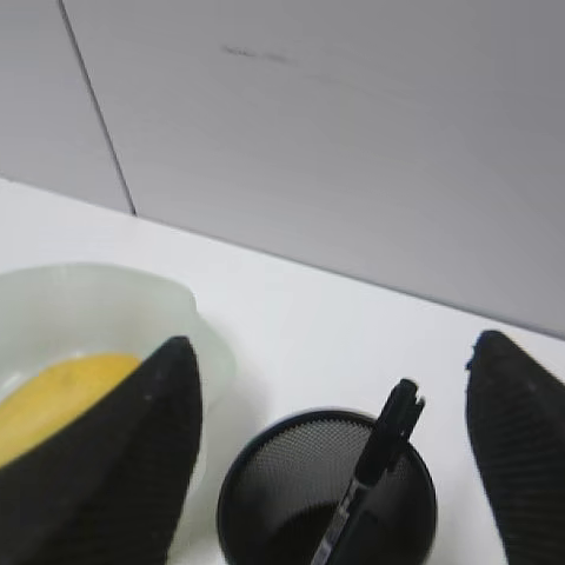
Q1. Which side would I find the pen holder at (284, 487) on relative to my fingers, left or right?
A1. Left

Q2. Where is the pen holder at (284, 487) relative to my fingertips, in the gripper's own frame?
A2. Left 2.1cm; down 11.4cm; forward 8.3cm

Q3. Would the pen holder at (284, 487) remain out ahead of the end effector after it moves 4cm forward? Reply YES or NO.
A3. YES

